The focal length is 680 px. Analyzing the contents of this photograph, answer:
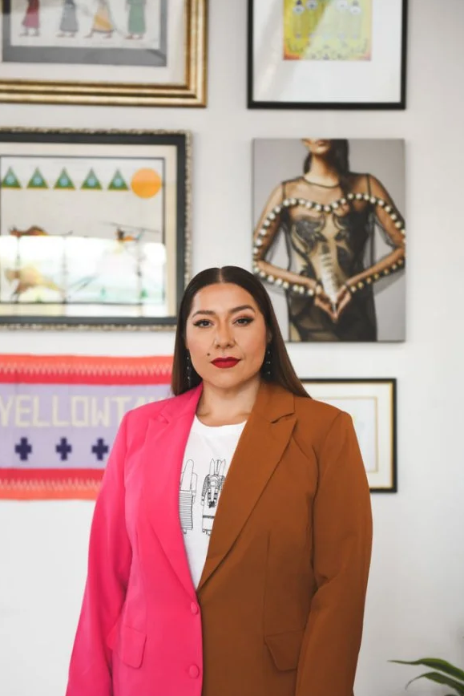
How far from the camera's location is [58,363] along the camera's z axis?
1899 mm

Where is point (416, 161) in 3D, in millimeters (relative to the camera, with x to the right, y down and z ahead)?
(529, -534, 1945)

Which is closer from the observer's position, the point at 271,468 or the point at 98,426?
the point at 271,468

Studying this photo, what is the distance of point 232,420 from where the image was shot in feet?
4.32

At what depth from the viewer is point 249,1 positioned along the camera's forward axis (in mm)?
1899

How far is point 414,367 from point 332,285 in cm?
33

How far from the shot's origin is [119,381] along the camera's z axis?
190cm

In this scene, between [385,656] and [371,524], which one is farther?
[385,656]

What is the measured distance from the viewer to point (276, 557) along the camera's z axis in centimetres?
118

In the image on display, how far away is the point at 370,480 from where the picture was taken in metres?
1.90

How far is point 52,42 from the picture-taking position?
6.26 ft

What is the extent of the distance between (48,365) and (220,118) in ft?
2.79

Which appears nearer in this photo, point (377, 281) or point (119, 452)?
point (119, 452)

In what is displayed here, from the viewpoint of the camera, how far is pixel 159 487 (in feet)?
4.08

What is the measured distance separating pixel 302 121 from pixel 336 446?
42.3 inches

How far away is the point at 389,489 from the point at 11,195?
1.35 m

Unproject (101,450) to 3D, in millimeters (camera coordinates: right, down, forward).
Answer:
(-367, 287, 1895)

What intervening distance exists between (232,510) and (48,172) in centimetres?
118

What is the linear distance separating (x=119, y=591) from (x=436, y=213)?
1.33m

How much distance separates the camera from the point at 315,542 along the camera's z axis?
48.0 inches

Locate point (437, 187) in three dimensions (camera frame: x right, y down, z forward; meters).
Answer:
(0.59, -0.46, 1.94)
